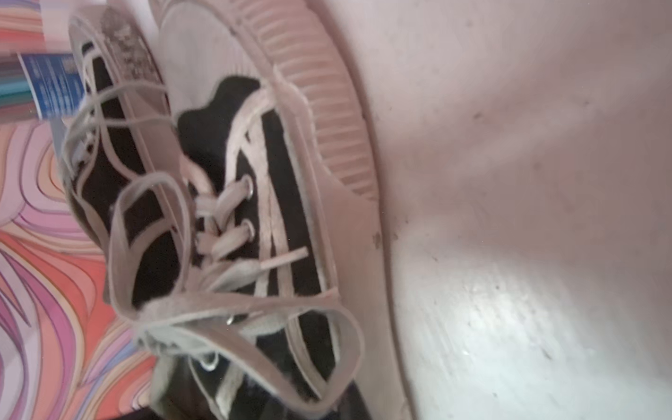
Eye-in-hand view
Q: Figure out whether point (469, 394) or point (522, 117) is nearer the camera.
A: Point (522, 117).
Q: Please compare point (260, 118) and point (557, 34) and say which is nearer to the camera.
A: Point (557, 34).
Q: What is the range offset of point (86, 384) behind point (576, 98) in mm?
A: Approximately 533 millimetres.
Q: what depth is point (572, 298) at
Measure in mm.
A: Approximately 95 millimetres.
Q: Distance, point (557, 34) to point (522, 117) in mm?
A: Approximately 19 millimetres.
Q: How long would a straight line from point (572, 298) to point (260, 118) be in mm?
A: Approximately 109 millimetres.
